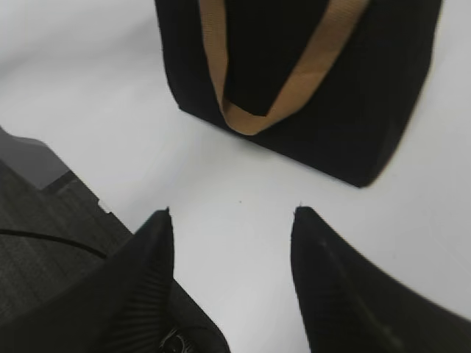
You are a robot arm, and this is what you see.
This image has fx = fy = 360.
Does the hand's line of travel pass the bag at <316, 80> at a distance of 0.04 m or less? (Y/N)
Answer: N
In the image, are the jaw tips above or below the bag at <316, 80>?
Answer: below
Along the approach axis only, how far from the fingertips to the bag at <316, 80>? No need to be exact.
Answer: about 8 in
